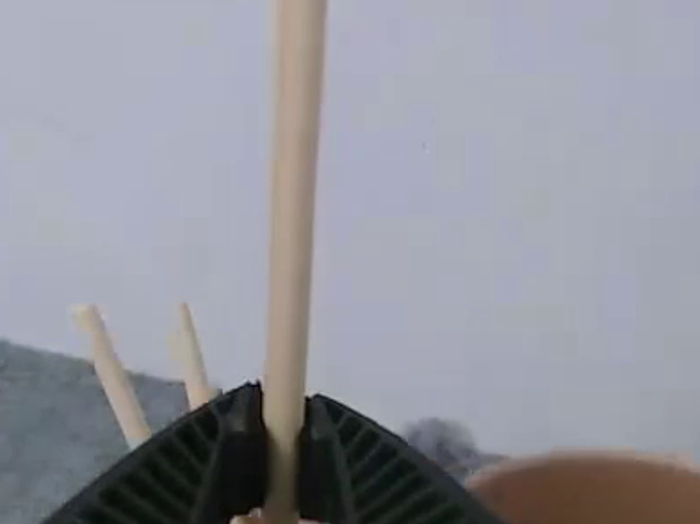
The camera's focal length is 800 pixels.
Q: Work out how far the spot at column 65, row 453 is from the camera's viewpoint. Reply in plain English.
A: The depth at the spot at column 65, row 453 is 43.6 cm.
Q: distance from camera to the spot at column 490, row 68? Reply in plain English.
A: The camera sees the spot at column 490, row 68 at a depth of 33.3 cm.
Q: Say which is more distant from the camera: the spot at column 371, row 355 or the spot at column 471, row 161. Reply in plain English.
A: Comparing how far the spot at column 371, row 355 and the spot at column 471, row 161 are from the camera, the farther is the spot at column 371, row 355.
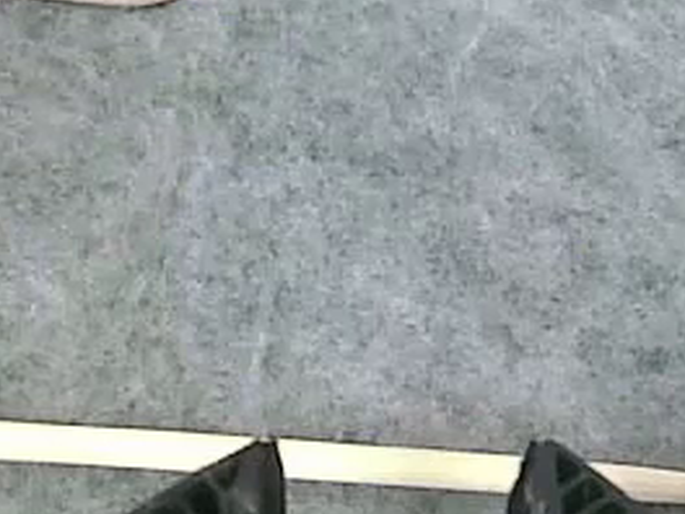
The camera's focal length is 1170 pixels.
Q: Work out how far the spot at column 483, row 123 is from the camera's viewpoint. Reply in plain English.
A: The depth at the spot at column 483, row 123 is 20.2 cm.
Q: distance from camera to the spot at column 367, row 149? Reply in plain English.
A: The camera sees the spot at column 367, row 149 at a depth of 19.9 cm.
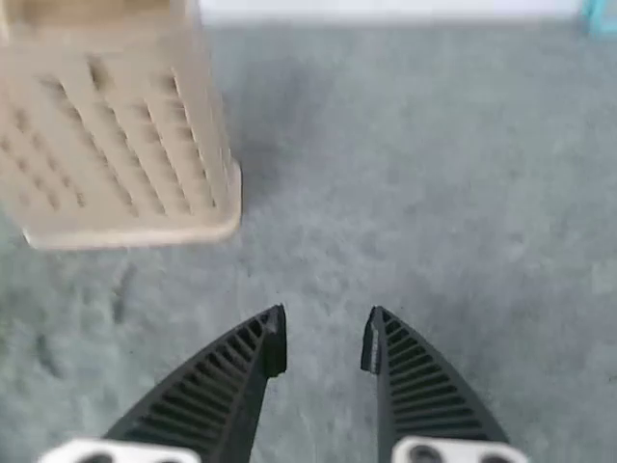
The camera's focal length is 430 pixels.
Q: Work out how far the spot at column 301, row 155 is from the camera's viewpoint. Reply in plain English.
A: The depth at the spot at column 301, row 155 is 33.2 cm.
Q: distance from camera to the basket located at column 107, row 145? Reply in plain English.
A: The camera sees the basket located at column 107, row 145 at a depth of 22.1 cm.
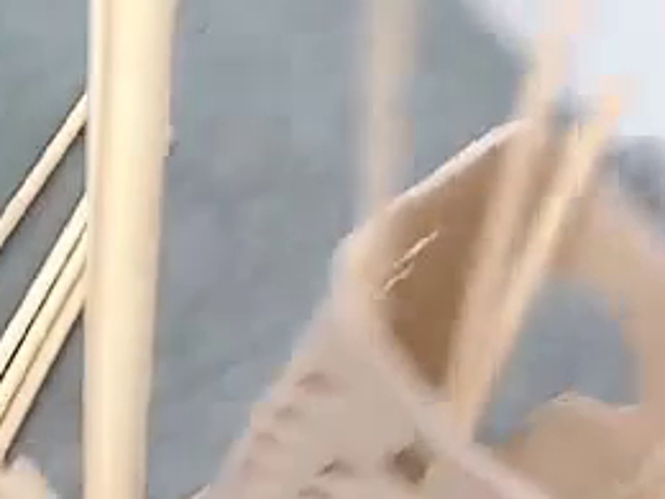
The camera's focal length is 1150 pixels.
Q: Work out how far the spot at column 29, row 11 is from the camera's viewpoint. Reply in plain English.
A: The depth at the spot at column 29, row 11 is 44.7 cm.
Q: distance from camera to the spot at column 640, row 118? Reply in plain English.
A: The camera sees the spot at column 640, row 118 at a depth of 49.4 cm.
